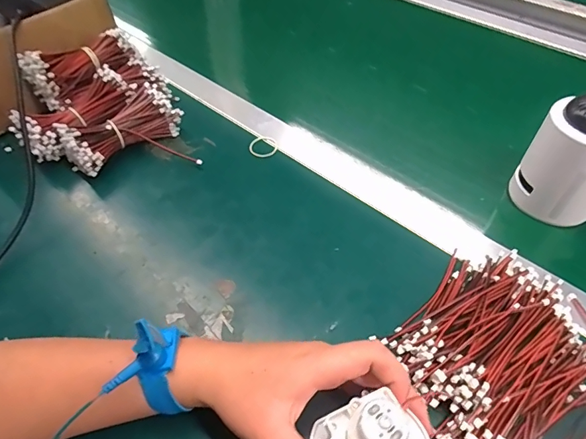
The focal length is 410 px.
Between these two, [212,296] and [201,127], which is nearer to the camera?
[212,296]

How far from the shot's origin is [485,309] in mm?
307

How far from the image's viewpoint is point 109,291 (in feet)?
1.166

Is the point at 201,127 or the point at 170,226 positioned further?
the point at 201,127

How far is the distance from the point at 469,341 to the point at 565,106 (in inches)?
8.97

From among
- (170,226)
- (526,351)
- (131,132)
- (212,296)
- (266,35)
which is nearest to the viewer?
(526,351)

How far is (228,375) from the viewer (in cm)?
24.8

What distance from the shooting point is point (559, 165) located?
1.176ft

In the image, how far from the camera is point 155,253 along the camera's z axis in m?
0.380

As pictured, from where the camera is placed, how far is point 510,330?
293 mm

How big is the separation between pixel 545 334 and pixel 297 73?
1.316 m

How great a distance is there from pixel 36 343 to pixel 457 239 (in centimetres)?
34.8

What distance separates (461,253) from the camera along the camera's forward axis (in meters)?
0.370

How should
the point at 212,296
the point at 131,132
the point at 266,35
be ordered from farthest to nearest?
the point at 266,35 → the point at 131,132 → the point at 212,296

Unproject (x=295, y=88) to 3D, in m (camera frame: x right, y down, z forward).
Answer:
(0.008, -0.470, 1.476)

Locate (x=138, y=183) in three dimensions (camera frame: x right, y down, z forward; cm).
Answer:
(-16.7, -3.9, 44.6)

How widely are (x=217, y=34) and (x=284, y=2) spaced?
23.7cm

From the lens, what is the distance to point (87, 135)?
432 millimetres

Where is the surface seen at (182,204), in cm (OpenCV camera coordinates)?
(-11.2, -1.5, 41.7)

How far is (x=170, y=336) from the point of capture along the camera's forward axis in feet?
0.864

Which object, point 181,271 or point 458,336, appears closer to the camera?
point 458,336

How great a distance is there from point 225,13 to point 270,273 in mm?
1101

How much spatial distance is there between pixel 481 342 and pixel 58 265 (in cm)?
36.5
